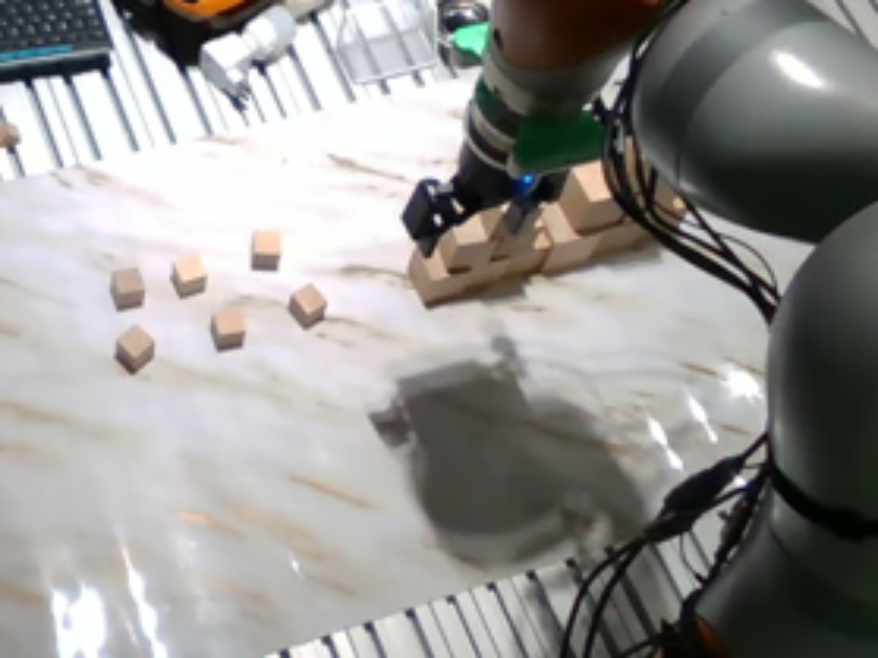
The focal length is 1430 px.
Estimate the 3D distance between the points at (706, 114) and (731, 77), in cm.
2.5
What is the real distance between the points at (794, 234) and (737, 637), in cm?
25.8
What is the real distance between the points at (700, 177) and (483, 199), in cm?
39.5
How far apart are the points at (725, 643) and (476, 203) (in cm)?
47.8
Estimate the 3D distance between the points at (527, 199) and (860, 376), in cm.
59.1
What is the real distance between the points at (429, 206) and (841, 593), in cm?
52.0
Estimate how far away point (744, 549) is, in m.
0.92
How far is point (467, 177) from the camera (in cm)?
122.5
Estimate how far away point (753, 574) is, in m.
0.90
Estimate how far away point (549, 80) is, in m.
1.06
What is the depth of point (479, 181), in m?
1.21
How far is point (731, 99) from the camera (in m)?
0.83
